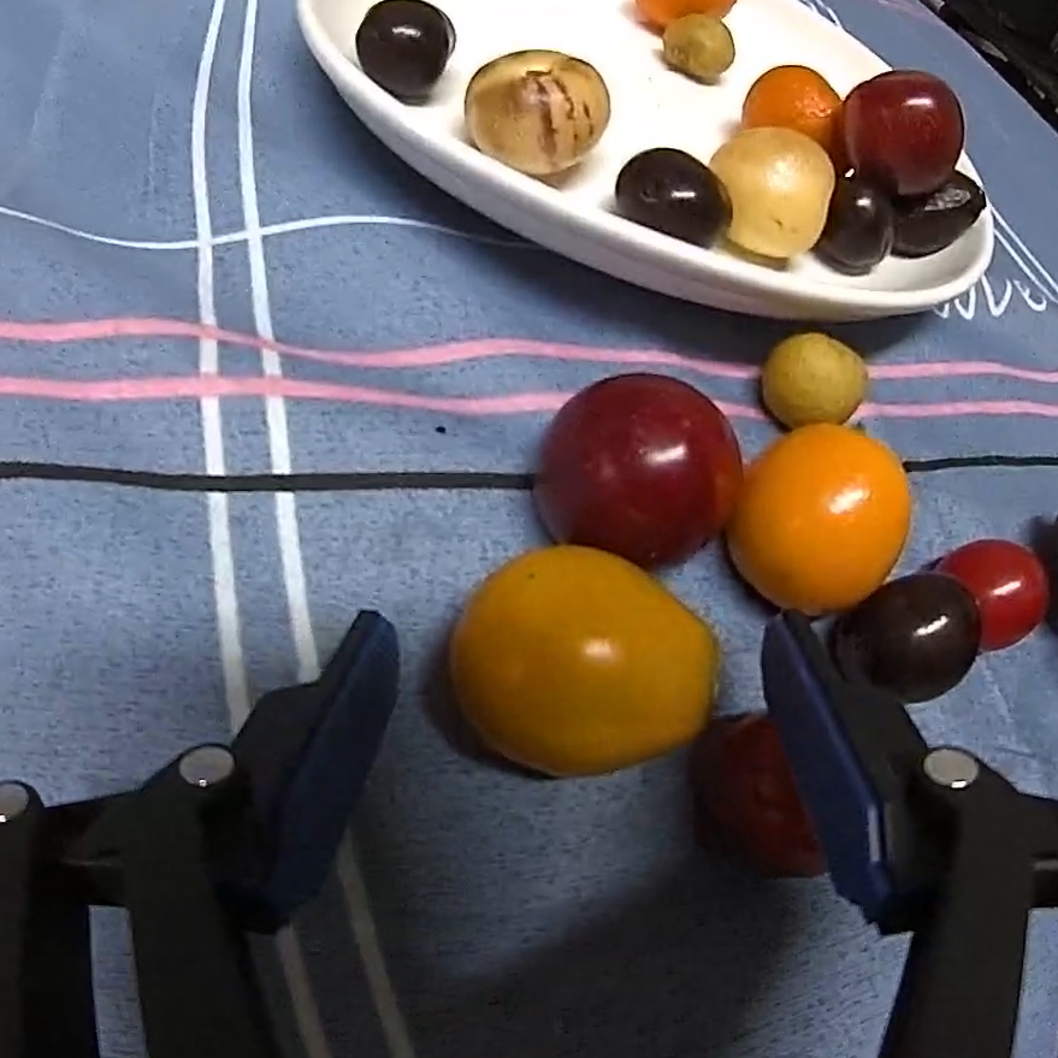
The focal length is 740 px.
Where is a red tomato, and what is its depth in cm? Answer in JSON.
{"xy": [1000, 589], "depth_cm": 14.6}
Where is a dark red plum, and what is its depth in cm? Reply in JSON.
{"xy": [642, 467], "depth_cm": 12.5}
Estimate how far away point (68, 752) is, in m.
0.093
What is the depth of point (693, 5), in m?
0.270
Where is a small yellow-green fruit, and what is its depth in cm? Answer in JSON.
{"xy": [811, 379], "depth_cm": 17.2}
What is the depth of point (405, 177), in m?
0.186
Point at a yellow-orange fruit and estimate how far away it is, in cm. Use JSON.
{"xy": [580, 660], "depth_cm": 10.1}
